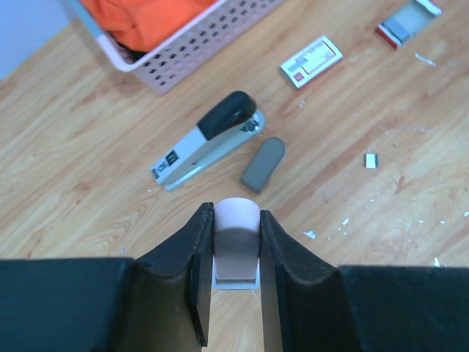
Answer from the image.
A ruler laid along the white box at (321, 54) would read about 6.9 centimetres.
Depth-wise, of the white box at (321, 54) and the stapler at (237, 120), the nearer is the stapler.
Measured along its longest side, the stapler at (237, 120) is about 14.3 centimetres.
